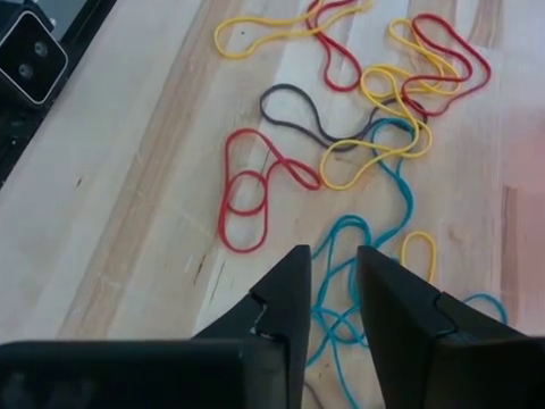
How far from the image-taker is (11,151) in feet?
0.829

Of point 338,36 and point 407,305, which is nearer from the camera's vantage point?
point 407,305

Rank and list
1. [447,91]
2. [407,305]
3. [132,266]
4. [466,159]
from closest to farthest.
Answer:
1. [407,305]
2. [132,266]
3. [466,159]
4. [447,91]

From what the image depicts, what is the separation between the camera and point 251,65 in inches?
11.10

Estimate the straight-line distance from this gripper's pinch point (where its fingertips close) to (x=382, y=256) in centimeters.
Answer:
1.5

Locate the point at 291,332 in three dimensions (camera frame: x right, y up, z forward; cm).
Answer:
(0.3, -2.1, 6.1)

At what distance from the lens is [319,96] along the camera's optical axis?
27.2 centimetres

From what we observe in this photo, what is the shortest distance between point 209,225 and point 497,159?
208 mm

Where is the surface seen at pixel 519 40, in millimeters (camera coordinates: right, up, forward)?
(213, 142, 298)

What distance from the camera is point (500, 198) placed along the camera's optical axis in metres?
0.244

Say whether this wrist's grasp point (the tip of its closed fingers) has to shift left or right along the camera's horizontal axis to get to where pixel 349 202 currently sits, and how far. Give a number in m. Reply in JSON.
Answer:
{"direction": "right", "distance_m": 0.030}

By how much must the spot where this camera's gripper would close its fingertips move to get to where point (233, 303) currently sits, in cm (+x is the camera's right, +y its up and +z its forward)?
(-4.3, -3.9, 11.0)

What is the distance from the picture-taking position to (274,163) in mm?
250

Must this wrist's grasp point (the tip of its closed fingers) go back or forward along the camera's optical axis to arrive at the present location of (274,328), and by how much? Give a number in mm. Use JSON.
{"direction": "back", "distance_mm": 47}

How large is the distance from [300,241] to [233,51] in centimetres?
15.7

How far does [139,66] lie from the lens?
0.280 meters

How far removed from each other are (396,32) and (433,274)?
0.201m

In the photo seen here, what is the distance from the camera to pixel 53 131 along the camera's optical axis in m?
0.259

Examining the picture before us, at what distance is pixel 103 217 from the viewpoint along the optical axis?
0.776 feet

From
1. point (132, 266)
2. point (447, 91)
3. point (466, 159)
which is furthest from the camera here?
point (447, 91)

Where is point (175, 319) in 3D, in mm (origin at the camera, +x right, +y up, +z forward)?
(-54, -65, 214)

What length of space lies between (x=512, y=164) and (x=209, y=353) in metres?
0.287

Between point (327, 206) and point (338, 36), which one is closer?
point (327, 206)

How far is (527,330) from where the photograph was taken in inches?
8.32

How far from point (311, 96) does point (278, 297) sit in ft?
0.735

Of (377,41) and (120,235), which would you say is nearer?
(120,235)

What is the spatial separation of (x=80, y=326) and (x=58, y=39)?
0.209 m
